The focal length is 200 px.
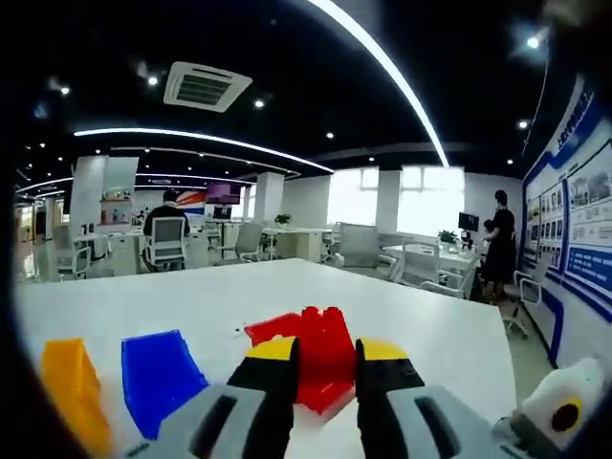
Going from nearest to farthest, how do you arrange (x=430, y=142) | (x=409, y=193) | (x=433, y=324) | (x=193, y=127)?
(x=433, y=324), (x=193, y=127), (x=430, y=142), (x=409, y=193)

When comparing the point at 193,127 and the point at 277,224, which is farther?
the point at 277,224

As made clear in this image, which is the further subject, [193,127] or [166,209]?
[193,127]

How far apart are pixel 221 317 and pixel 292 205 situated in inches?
228.99

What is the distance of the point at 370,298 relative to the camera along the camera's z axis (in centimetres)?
68.8

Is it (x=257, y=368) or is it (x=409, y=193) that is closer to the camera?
(x=257, y=368)

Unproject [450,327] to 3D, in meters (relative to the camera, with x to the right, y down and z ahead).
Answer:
(0.376, 0.231, 0.459)

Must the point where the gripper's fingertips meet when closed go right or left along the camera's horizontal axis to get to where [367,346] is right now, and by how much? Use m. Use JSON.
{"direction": "right", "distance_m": 0.027}

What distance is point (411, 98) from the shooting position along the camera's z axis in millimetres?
1682

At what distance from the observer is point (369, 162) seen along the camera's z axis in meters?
4.79

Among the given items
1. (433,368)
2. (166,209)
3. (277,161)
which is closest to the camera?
(433,368)

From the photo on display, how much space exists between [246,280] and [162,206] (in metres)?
2.05

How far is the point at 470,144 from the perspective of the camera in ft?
8.63

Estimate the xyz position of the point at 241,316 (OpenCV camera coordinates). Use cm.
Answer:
(-20.8, 18.2, 48.4)

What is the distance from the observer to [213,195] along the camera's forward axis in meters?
2.84

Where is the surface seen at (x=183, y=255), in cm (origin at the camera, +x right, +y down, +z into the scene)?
(-171.4, 10.5, 210.2)

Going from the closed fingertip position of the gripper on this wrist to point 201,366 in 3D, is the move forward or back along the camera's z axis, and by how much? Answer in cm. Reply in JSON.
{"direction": "forward", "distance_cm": 14.3}

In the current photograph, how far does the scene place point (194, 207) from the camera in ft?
16.44

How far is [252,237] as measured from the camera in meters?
2.67

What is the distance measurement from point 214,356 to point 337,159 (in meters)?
5.01

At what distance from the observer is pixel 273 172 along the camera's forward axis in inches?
210.46

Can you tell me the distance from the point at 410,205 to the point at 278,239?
320.9cm

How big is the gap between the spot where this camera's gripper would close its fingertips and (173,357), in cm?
27.9

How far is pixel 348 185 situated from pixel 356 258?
3615 millimetres

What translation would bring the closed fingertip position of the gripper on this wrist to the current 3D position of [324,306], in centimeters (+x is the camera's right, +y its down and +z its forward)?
(1.6, 13.3, 48.4)

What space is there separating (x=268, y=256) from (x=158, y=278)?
394.6 centimetres

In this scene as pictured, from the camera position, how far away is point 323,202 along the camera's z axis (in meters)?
5.47
